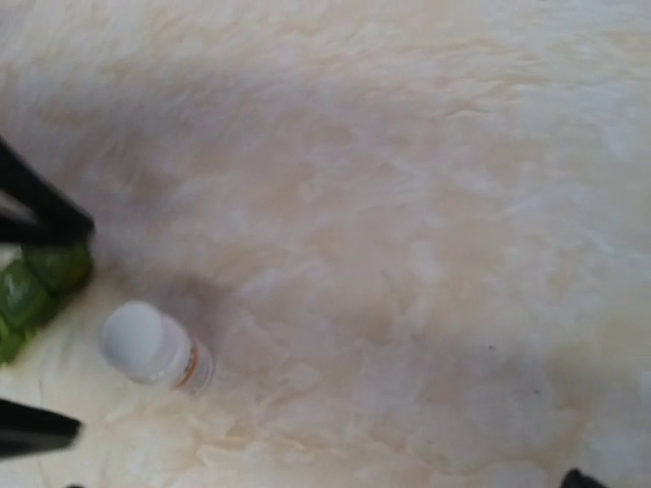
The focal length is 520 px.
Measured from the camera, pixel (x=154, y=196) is 31.2 cm away.
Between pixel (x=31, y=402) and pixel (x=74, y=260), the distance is 8.4 cm.
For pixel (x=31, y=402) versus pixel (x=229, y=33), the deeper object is pixel (x=229, y=33).
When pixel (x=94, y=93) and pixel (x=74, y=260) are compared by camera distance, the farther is pixel (x=94, y=93).
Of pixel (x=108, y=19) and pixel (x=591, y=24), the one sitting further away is pixel (x=108, y=19).
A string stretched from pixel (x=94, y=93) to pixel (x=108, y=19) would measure 9.5 cm.
